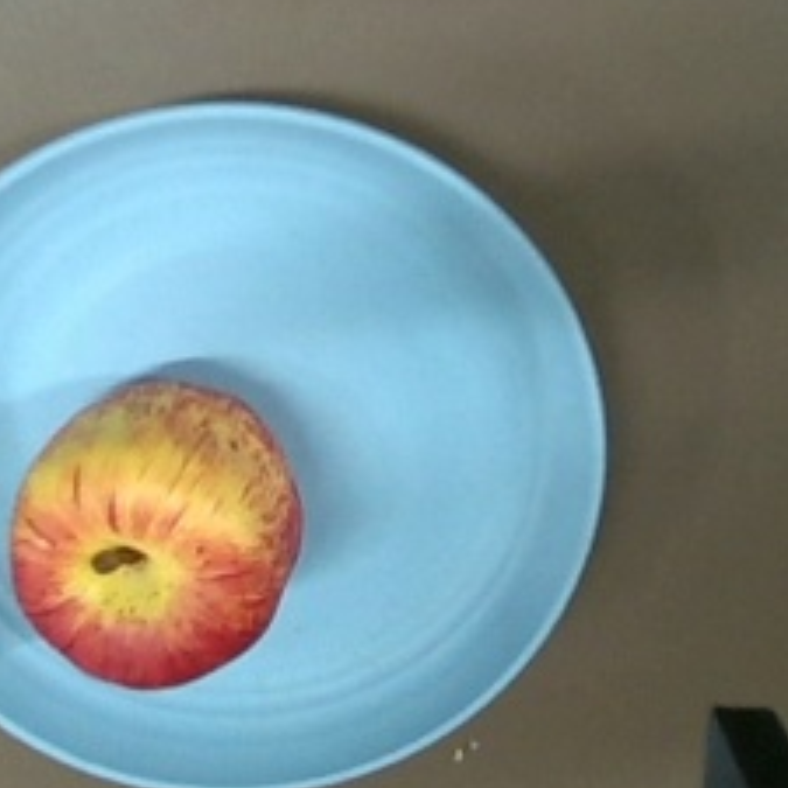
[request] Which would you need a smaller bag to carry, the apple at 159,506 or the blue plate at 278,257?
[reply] the apple
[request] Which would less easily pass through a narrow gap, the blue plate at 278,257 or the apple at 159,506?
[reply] the blue plate
